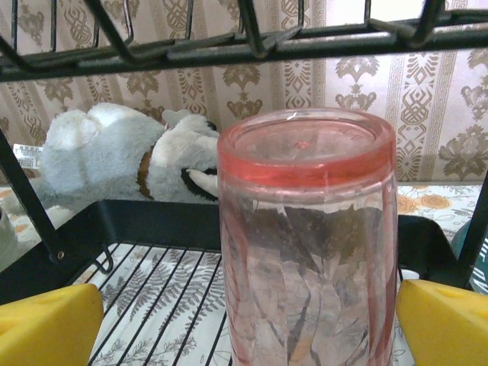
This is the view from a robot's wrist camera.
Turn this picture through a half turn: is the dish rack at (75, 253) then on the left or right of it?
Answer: Right
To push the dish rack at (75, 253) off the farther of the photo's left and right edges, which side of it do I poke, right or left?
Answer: Left
